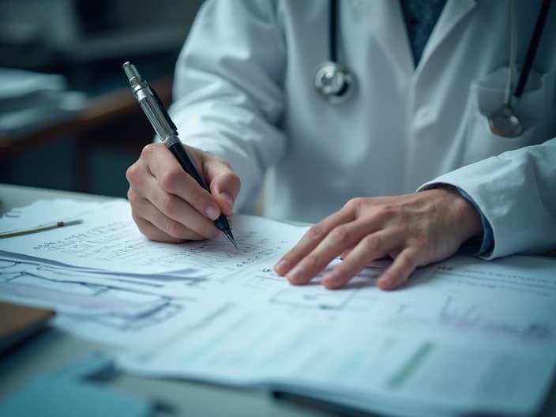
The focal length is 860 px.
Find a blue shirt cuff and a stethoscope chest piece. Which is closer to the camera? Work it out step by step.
Blue shirt cuff: pixel (486, 231), depth ≈ 58.3 cm
Stethoscope chest piece: pixel (334, 81), depth ≈ 78.5 cm
Compare the depths: 58.3 < 78.5
Answer: blue shirt cuff
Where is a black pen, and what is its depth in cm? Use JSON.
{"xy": [168, 134], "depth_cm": 61.6}
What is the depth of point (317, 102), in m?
0.81
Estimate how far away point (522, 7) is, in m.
0.73
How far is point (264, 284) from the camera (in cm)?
54.2
